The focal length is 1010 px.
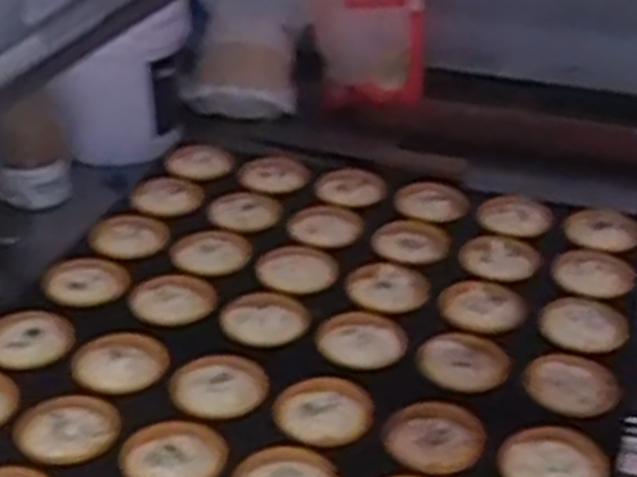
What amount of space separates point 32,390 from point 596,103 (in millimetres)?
1070

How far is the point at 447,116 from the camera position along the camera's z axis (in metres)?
1.59

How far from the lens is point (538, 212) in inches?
48.95

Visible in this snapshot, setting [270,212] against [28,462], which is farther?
[270,212]

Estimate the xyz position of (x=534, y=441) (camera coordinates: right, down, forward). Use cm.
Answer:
(18.5, 17.4, 86.0)

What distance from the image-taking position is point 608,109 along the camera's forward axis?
1640 millimetres

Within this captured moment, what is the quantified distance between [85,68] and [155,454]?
71.2 cm

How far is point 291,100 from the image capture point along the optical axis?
1577 mm

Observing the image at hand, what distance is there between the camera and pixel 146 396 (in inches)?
35.88

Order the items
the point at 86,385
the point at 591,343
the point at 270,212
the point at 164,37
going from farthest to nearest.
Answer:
the point at 164,37 → the point at 270,212 → the point at 591,343 → the point at 86,385

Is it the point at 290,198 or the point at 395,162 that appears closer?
the point at 290,198

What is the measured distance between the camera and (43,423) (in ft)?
2.81

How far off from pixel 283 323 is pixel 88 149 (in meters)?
0.51

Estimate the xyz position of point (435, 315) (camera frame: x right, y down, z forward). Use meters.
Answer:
(0.121, 0.080, 1.047)

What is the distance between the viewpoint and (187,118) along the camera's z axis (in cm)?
150.7

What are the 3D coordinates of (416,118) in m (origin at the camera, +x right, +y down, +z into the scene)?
(0.151, -0.184, 1.589)

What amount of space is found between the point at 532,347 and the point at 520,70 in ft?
2.50

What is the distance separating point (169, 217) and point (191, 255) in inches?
4.07

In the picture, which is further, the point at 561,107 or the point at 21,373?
the point at 561,107

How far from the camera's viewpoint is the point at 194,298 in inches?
41.41

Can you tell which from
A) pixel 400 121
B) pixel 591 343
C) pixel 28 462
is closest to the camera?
pixel 28 462

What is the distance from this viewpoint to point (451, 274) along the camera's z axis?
43.80 inches

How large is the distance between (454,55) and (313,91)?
27.9cm
